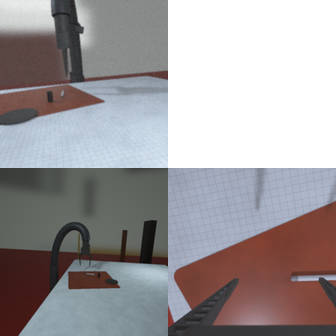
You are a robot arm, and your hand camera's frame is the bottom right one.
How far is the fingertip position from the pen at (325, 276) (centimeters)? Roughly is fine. 9 centimeters
